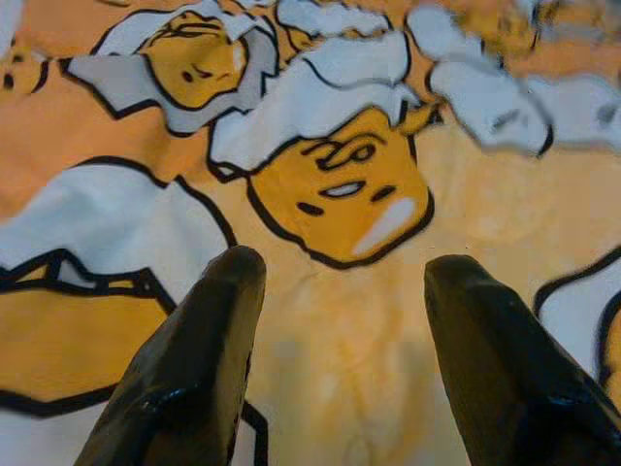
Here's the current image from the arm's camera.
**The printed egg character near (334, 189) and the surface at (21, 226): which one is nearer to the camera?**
the surface at (21, 226)

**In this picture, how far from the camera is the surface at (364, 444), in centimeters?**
14.8 centimeters

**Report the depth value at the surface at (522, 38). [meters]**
0.430 meters

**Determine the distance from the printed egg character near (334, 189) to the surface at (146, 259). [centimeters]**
11.2 centimeters

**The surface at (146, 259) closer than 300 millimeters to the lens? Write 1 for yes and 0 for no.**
1

